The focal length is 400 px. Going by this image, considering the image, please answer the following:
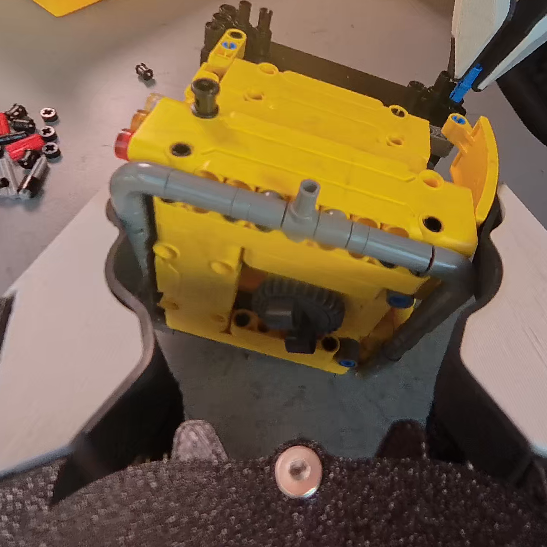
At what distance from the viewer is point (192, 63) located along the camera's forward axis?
9.67 inches

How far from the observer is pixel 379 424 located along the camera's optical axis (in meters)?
0.168

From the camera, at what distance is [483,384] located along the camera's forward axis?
6.7 cm

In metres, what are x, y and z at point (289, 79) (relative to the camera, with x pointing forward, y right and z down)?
(0.130, 0.006, -0.067)

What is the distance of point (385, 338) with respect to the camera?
0.140 m

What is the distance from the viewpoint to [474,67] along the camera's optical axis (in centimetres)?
13.3

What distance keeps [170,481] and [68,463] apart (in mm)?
18

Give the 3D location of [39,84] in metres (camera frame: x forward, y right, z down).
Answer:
(0.228, -0.131, -0.109)

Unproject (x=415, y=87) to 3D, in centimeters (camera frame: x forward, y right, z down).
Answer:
(14.5, 5.7, -7.3)

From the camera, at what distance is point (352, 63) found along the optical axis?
0.847 feet

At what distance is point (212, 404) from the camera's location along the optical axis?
0.552ft

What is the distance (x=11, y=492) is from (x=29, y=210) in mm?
166

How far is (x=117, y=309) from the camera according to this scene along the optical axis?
8.6cm

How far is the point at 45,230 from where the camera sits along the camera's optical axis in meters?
0.193
